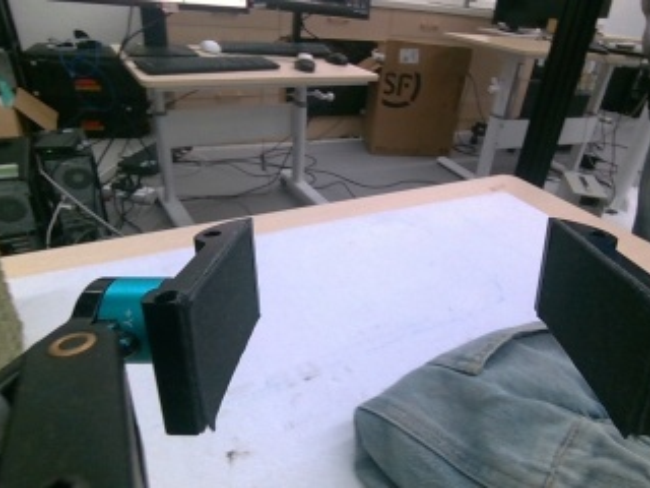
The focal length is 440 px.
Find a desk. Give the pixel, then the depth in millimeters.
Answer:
(234, 78), 1371 millimeters

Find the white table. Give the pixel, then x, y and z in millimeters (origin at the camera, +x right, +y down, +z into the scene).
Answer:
(376, 265), at (55, 22, 458)

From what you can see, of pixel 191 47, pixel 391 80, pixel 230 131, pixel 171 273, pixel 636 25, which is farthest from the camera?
pixel 636 25

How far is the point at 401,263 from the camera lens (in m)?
0.466

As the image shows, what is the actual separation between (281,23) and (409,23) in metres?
0.877

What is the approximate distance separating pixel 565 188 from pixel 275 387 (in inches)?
81.18

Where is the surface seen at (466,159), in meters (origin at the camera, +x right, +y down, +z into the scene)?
(0.909, -0.542, 2.768)

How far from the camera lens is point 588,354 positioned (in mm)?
83

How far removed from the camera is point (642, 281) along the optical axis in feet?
0.231

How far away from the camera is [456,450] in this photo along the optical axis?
22.4 cm

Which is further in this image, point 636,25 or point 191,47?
point 636,25

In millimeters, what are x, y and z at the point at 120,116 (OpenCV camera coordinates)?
(-1162, -728, 2611)

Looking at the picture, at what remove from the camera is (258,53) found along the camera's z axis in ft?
5.660

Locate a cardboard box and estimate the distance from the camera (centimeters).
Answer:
(415, 96), 258.7 centimeters

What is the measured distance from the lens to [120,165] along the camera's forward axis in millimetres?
2180

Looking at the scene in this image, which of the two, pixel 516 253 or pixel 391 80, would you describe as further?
pixel 391 80

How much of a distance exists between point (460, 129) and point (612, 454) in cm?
304.4

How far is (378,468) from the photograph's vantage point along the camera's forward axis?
0.266 metres

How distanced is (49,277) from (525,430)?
40.3 cm

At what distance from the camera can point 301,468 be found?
26.7cm
